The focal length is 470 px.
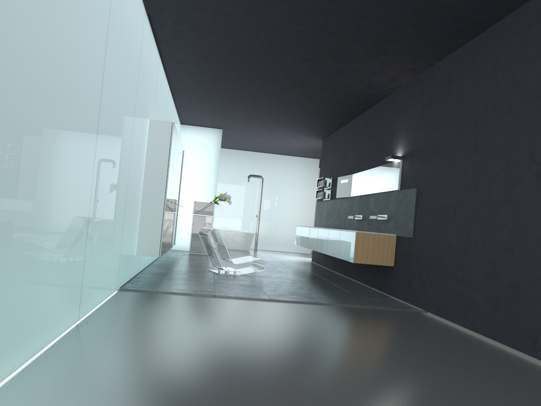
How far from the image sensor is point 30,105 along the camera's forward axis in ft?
9.18

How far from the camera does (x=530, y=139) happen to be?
4.94 meters

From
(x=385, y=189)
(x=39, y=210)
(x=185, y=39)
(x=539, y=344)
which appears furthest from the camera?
(x=385, y=189)

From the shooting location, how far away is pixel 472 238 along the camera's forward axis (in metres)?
5.85

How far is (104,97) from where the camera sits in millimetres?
4543

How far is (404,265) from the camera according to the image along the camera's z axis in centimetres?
774

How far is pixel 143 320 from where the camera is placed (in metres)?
4.72

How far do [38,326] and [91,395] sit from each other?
0.86 meters

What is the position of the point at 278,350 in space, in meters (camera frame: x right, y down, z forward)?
(0.07, 1.19, 4.08)

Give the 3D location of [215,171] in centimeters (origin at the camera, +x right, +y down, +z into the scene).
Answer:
(-167, -128, 1417)

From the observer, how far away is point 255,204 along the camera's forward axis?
1818cm

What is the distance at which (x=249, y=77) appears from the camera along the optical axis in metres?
8.88

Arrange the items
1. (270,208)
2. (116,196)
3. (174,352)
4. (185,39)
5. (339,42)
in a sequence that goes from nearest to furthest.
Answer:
(174,352)
(116,196)
(339,42)
(185,39)
(270,208)

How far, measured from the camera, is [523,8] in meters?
5.27

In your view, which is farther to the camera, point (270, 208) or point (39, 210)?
point (270, 208)

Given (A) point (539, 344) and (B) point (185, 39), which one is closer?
(A) point (539, 344)

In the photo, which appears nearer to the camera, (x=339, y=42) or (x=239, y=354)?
(x=239, y=354)

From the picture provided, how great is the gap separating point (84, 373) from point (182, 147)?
741cm

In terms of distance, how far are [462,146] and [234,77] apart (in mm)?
4545

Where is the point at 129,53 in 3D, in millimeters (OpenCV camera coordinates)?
(-1666, -1880, 5522)

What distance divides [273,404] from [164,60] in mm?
7003

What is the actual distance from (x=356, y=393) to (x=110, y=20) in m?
3.95

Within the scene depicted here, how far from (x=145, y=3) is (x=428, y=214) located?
16.3 ft
